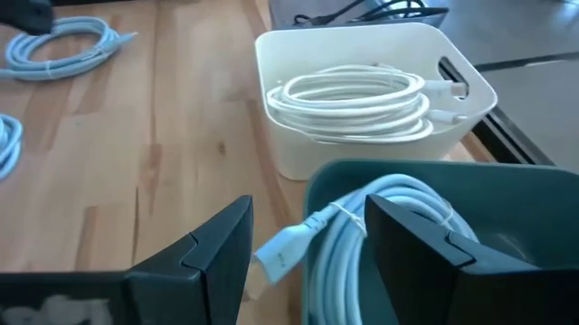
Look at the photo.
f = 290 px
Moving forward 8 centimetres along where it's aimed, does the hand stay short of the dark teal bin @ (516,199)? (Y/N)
Y
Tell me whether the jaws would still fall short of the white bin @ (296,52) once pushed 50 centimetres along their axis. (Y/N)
N
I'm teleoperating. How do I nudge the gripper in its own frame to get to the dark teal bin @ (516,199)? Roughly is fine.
Right 16 centimetres, then down 5 centimetres, then forward 10 centimetres
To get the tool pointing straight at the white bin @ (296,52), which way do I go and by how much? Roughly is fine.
Left 0 centimetres, then up 5 centimetres
